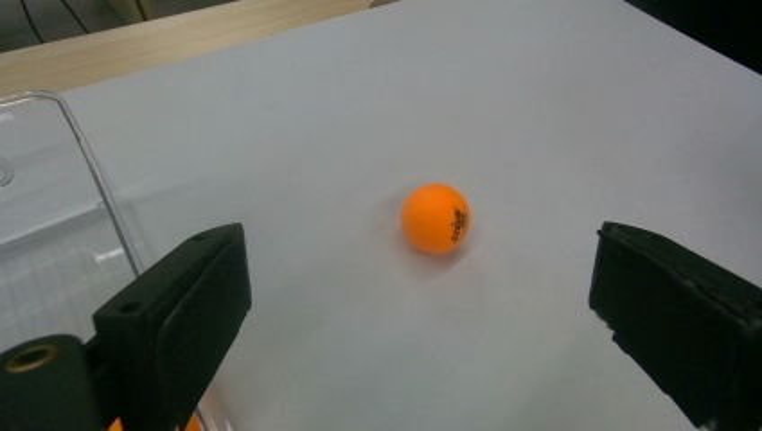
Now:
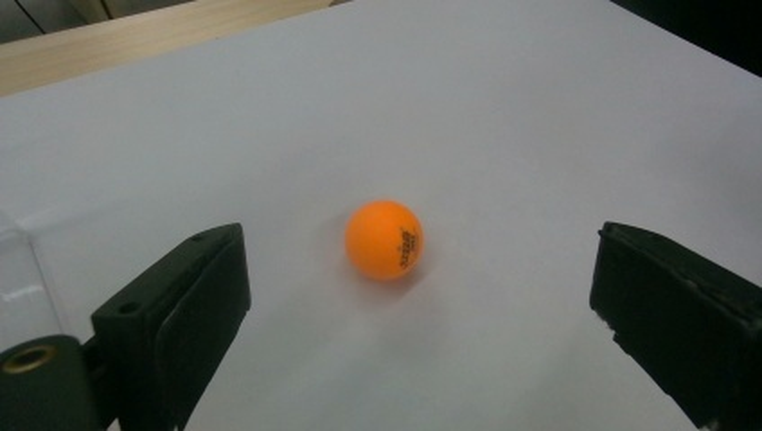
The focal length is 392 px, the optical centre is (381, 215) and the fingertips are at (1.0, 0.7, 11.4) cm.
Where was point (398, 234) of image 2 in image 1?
[451, 212]
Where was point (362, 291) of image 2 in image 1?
[413, 263]
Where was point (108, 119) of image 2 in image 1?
[171, 109]
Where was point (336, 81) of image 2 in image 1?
[382, 77]
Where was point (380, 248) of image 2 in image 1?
[431, 225]
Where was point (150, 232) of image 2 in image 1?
[217, 208]
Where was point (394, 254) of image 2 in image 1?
[446, 229]
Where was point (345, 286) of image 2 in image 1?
[399, 258]
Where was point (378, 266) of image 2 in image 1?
[429, 241]
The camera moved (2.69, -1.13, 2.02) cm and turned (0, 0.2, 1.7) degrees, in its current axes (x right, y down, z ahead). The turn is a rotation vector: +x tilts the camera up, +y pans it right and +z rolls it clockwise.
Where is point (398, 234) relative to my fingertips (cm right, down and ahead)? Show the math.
In image 1: (451, 212)
Lens distortion: small
With the camera's turn undone = (451, 212) rotated by (0, -0.2, -1.7) degrees = (449, 210)
Disparity in x = 449 - 398 = 51 px
Pixels from centre = 449 - 381 = 68 px
Depth = (focal length * move right - pixels from centre * move ahead) / disparity = (392 * 2.69 - 68 * 2.02) / 51 = (1054.48 - 137.36) / 51 = 917.12 / 51 = 18.0 cm
Right of the camera = (x - centre x) * depth / focal length = (398 - 381) * 18.0 / 392 = 0.8 cm
Down from the camera = (y - centre y) * depth / focal length = (234 - 215) * 18.0 / 392 = 0.9 cm
Offset = (right, down, depth) - fingertips = (0.8, 0.9, 18.0) - (1.0, 0.7, 11.4) = (-0.2, 0.2, 6.6) cm
Is that point where the fingertips would close? no
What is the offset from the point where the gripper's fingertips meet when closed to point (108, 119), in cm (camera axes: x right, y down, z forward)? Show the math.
In image 1: (171, 109)
Lens distortion: small
With the camera's turn undone = (171, 109) rotated by (0, -0.2, -1.7) degrees = (166, 115)
Disparity in x = 166 - 108 = 58 px
Pixels from centre = 166 - 381 = -215 px
Depth = (focal length * move right - pixels from centre * move ahead) / disparity = (392 * 2.69 - (-215) * 2.02) / 58 = (1054.48 - (-434.3)) / 58 = 1488.78 / 58 = 25.7 cm
Right of the camera: about -18.1 cm
Down from the camera: about -6.5 cm
Offset = (right, down, depth) - fingertips = (-18.1, -6.5, 25.7) - (1.0, 0.7, 11.4) = (-19.1, -7.2, 14.3) cm
Is that point where the fingertips would close? no
